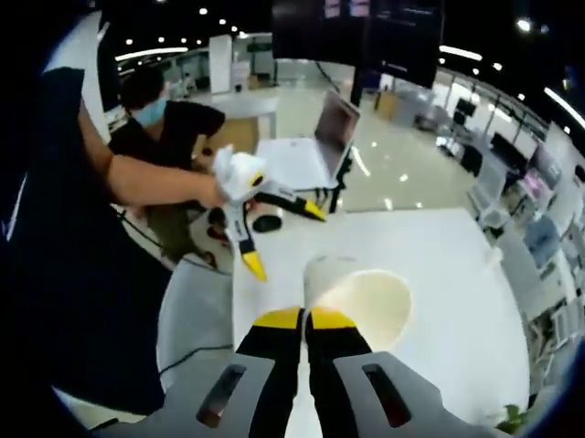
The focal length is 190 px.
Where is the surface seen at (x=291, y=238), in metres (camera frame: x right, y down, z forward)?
(-0.035, 0.053, 0.627)

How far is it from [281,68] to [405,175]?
5.42 m

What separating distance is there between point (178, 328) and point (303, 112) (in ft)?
14.77

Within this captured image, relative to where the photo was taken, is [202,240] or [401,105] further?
[401,105]

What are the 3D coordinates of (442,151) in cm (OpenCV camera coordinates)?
(352.5, -176.5, 366.8)

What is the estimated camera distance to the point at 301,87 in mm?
5438

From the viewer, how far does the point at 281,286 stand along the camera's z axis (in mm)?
512

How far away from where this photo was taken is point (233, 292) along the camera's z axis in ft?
1.60

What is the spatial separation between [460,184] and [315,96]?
4648mm

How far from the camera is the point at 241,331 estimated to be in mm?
417

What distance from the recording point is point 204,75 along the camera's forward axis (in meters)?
4.56

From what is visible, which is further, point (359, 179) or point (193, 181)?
point (359, 179)

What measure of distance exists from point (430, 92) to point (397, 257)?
18.816 ft

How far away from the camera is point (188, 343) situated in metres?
0.31

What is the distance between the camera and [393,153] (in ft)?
10.38

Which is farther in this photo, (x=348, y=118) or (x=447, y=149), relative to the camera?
(x=447, y=149)

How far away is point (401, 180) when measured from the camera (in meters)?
2.61

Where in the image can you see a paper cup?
[360,302]
